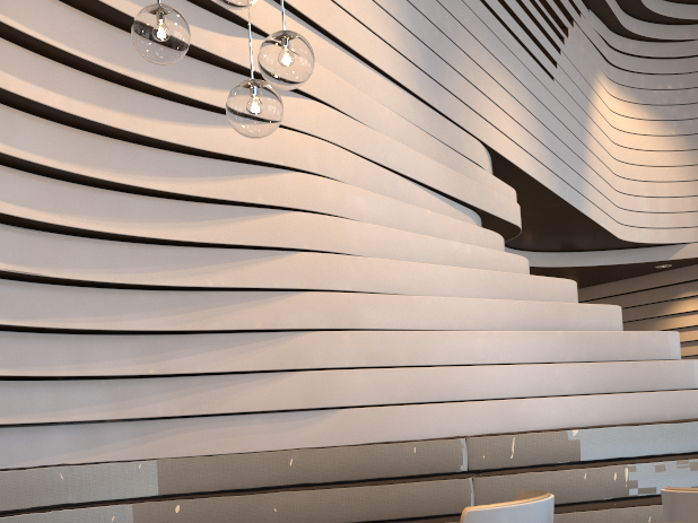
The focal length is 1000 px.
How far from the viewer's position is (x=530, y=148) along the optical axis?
8.08 m

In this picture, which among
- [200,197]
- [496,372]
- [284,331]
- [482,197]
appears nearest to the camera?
[200,197]

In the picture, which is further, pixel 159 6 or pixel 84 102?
pixel 84 102

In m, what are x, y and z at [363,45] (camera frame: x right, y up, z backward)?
(0.07, 1.10, -5.33)

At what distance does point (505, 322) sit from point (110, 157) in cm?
233

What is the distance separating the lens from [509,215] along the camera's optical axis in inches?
277

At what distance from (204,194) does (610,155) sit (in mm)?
7758

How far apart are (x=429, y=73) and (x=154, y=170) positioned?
255cm

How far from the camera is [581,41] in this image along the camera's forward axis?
10.4m

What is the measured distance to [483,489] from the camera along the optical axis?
4.44 meters

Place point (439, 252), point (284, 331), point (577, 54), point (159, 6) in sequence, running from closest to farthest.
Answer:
point (159, 6) < point (284, 331) < point (439, 252) < point (577, 54)

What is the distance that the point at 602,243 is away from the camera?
11337 mm

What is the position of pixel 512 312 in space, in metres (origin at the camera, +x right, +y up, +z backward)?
(0.88, -0.27, -5.34)

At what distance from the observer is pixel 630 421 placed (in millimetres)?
5241

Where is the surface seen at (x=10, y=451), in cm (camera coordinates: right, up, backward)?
(-135, -76, -394)

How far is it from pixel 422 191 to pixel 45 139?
2596 millimetres

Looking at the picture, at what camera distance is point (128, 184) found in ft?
13.0

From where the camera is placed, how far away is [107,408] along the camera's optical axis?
13.7ft

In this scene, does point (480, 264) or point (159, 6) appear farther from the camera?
point (480, 264)

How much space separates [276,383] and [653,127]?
8.56 metres

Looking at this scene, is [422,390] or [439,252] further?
[439,252]

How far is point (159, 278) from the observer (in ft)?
13.7

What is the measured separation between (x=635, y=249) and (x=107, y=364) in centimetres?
879
